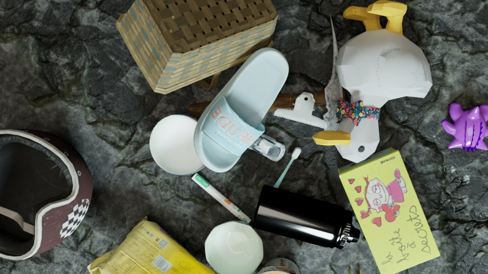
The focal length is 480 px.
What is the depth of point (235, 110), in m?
0.819
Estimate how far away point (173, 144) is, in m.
0.900
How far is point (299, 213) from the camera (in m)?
0.882
